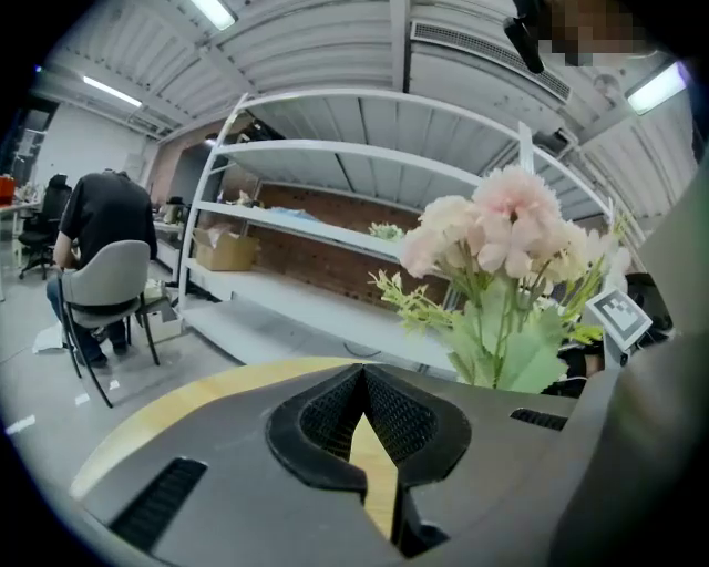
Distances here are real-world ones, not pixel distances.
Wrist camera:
The distance of pixel column 393, row 168 from pixel column 322, row 132 is about 84.4 cm.
The range from the camera to pixel column 218, row 311 is 117.1 cm.
Seen from the camera, pixel column 414, row 195 lies at a depth of 102.5 cm.
Of pixel column 372, row 309 and pixel column 335, row 228, nearest the camera position is pixel column 335, row 228.
